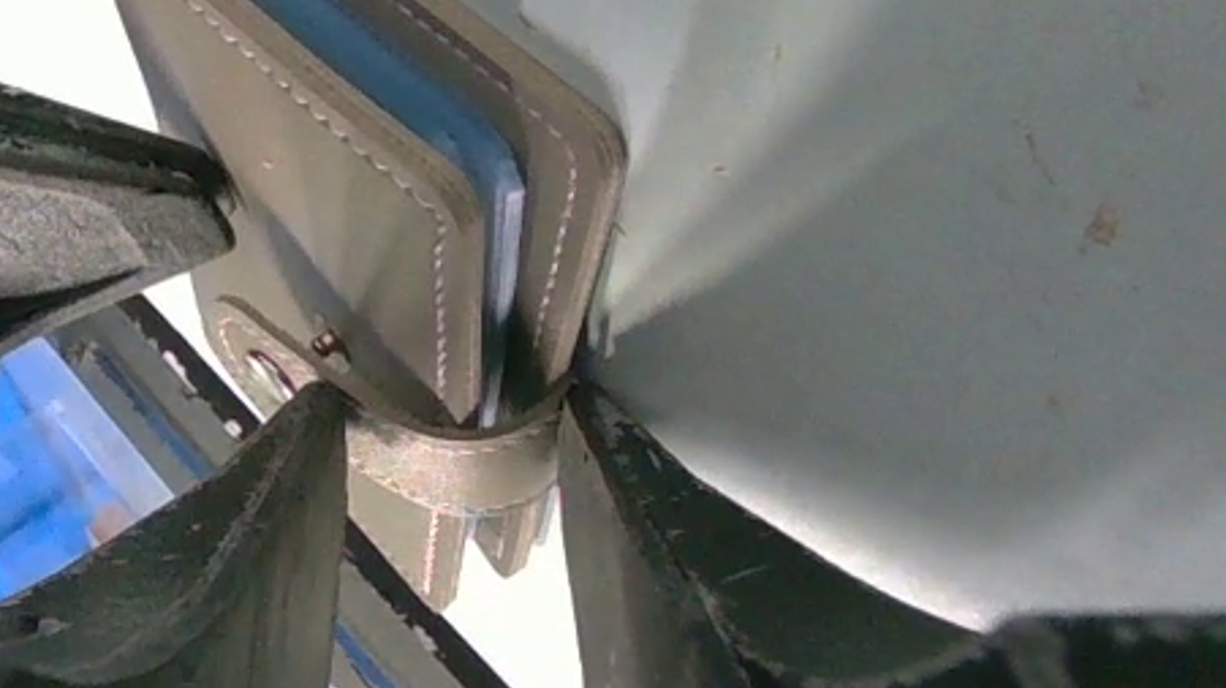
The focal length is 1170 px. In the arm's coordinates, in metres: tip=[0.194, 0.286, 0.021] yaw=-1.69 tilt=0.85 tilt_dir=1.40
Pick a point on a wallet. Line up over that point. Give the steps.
Wallet: pixel (419, 153)
Spot straight below the gripper: (453, 400)
Error right in the picture: about -0.001 m
Error up in the picture: about 0.043 m
Picture right, in the arm's axes = (cos(yaw), sin(yaw)) = (cos(-1.69), sin(-1.69)) = (-0.119, -0.993)
Picture up, in the arm's axes = (-sin(yaw), cos(yaw)) = (0.993, -0.119)
Move = error right * picture right + error up * picture up = -0.001 * (-0.119, -0.993) + 0.043 * (0.993, -0.119) = (0.043, -0.004) m
Target = tip + move = (0.194, 0.286) + (0.043, -0.004) = (0.237, 0.282) m
Length of the move = sqrt(0.043^2 + (-0.004)^2) = 0.043 m
Lined up already (within 0.02 m)? 0.043 >= 0.02, so no
